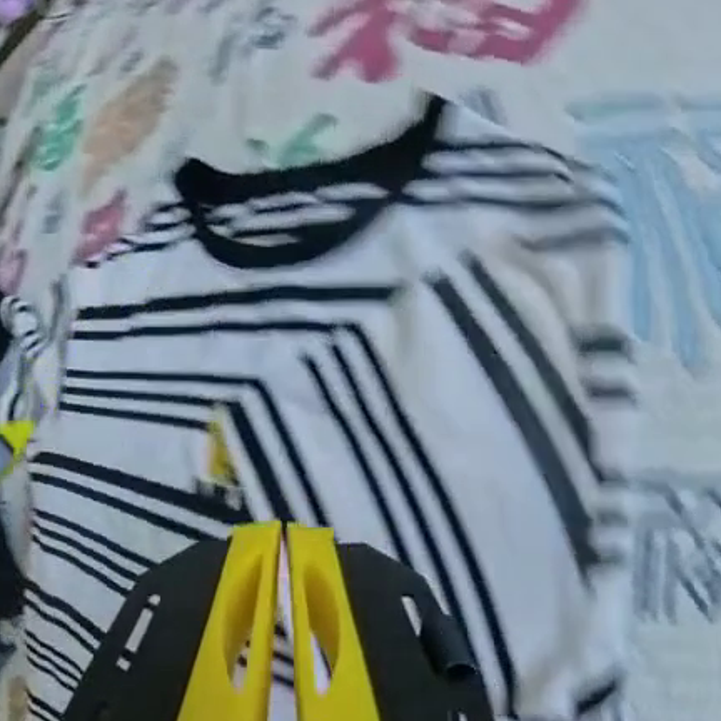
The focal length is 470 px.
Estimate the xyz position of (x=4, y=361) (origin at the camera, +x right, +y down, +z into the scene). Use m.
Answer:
(-0.443, -0.035, 0.509)

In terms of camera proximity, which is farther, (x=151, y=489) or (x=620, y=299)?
(x=151, y=489)

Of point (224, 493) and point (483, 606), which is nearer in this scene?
point (483, 606)

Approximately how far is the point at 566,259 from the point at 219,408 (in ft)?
0.72

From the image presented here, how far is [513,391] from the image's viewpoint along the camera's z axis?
0.22 metres

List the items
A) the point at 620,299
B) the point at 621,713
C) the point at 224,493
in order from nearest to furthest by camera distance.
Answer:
the point at 621,713 → the point at 620,299 → the point at 224,493

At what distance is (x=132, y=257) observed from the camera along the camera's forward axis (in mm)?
400

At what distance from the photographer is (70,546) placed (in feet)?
1.15

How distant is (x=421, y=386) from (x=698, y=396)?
13.2cm

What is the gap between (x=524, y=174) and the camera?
0.833ft

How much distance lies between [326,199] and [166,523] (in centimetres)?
24.2

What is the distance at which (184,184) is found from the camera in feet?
1.28

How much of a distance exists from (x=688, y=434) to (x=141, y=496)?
34.4 centimetres

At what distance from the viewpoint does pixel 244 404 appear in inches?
11.55

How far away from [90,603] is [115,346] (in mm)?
225

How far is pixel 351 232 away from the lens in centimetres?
29.1

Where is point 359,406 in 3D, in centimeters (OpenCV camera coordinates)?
(0.0, 2.4, 25.7)

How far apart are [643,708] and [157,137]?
56.5 centimetres

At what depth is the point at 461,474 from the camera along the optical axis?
222 mm

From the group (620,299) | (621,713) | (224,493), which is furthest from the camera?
(224,493)

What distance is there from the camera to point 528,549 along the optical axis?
0.649 ft

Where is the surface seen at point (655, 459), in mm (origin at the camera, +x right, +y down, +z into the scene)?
(130, 33, 188)

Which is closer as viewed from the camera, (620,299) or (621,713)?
(621,713)
